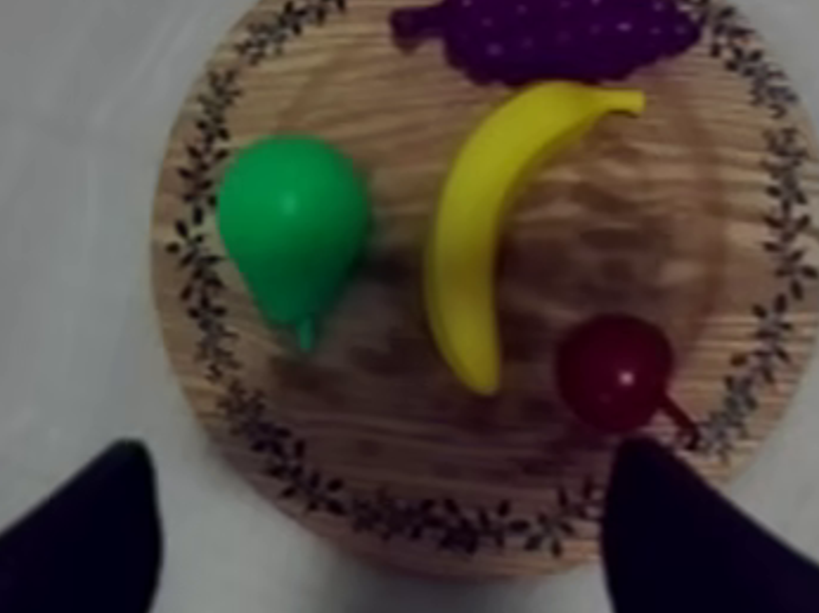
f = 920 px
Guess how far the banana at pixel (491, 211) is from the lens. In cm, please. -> 37.0cm.
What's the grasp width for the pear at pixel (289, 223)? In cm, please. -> Something like 6.4cm.
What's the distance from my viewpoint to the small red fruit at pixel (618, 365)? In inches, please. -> The camera is 13.7in from the small red fruit at pixel (618, 365).
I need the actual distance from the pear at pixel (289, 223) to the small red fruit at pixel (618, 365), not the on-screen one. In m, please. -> 0.140m or so.
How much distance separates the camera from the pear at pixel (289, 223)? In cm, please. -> About 36.2cm.
